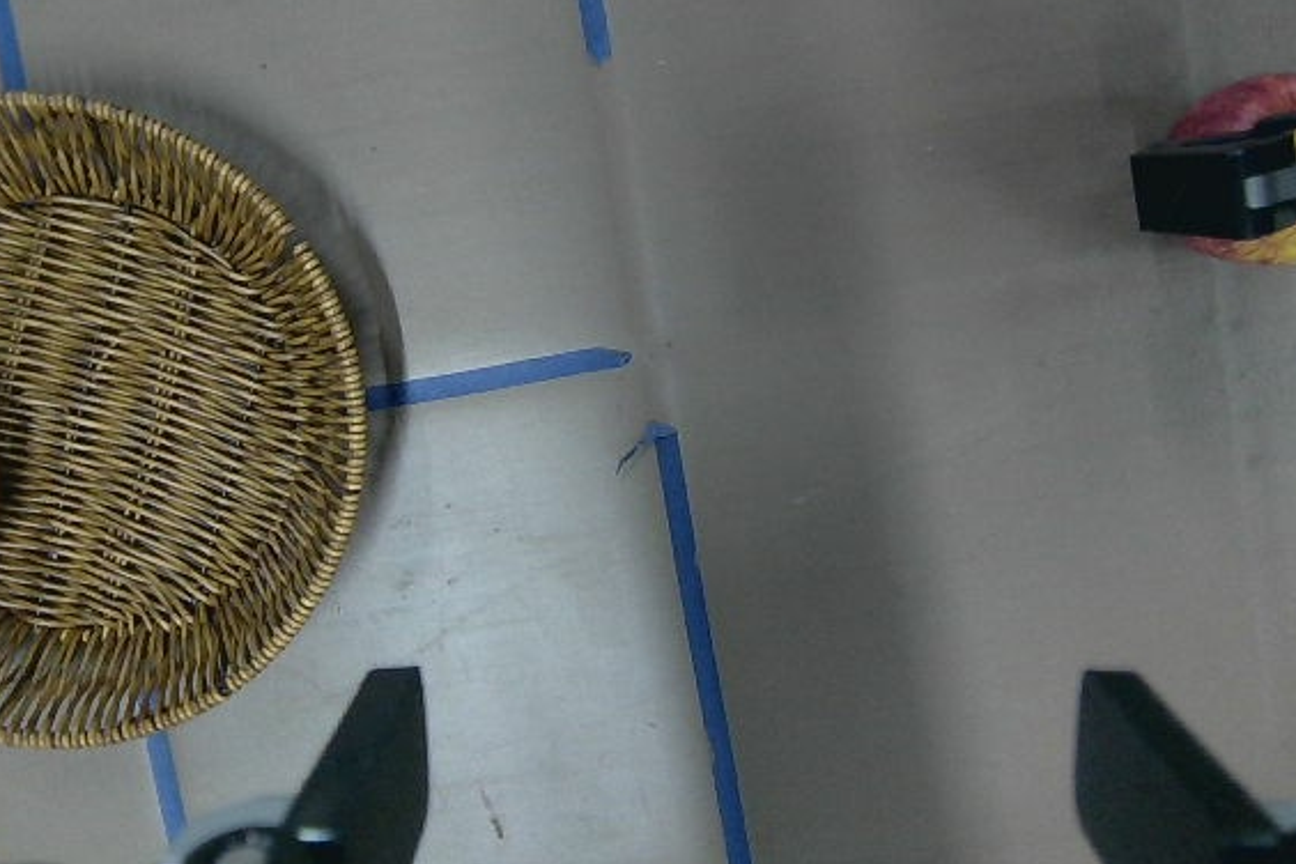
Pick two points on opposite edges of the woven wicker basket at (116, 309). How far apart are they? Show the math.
True span ≈ 23.9 cm
Opposite edges: (133, 116), (133, 736)
Apparent span = 736 − 116 = 620 px
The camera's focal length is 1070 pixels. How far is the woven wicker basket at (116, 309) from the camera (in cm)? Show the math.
Depth = focal length × true span / apparent span = 1070 × 23.9 / 620 = 41.2 cm
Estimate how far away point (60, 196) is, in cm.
42.8
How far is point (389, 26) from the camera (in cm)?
43.0
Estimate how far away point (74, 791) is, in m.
0.461
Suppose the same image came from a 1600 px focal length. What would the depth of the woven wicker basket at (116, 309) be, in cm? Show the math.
Depth = focal length × true span / apparent span = 1600 × 23.9 / 620 = 61.7 cm
